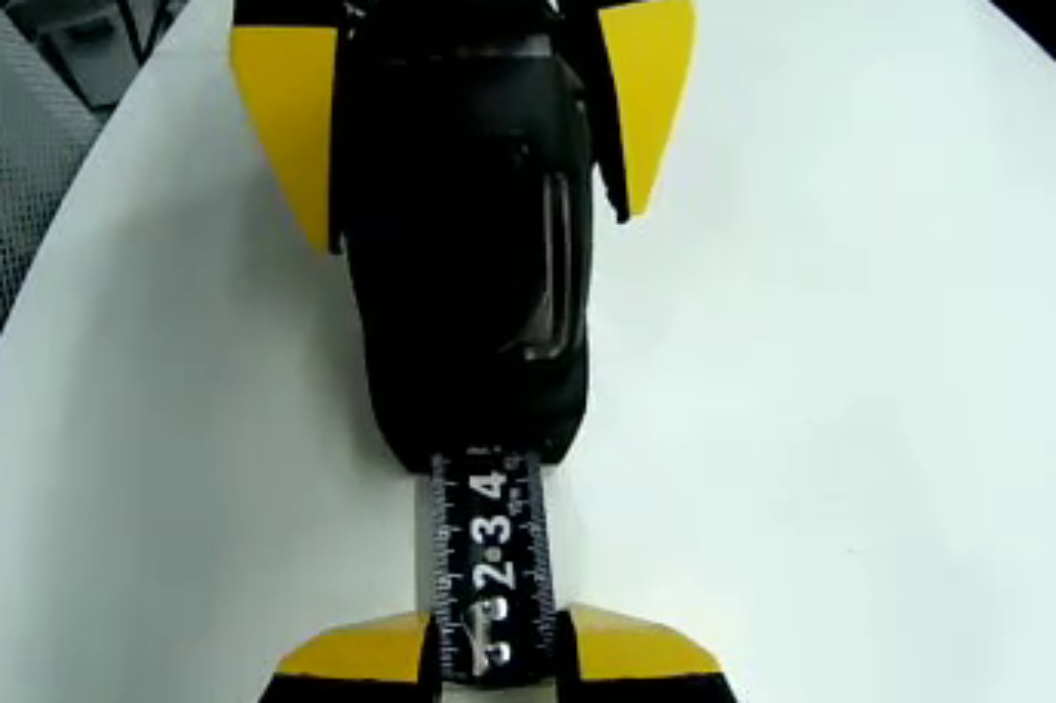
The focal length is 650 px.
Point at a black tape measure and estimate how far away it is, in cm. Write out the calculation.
Position in the image: (486, 492)
Edge pixels: (435, 570), (549, 565)
Apparent size = √((549 - 435)² + (570 - 565)²) = 114 px
Real size ≈ 2.3 cm
Depth = focal length × real size / apparent size = 650 × 2.3 / 114 = 13.1 cm
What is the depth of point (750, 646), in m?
0.116
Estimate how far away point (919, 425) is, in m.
0.144
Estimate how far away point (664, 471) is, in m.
0.142
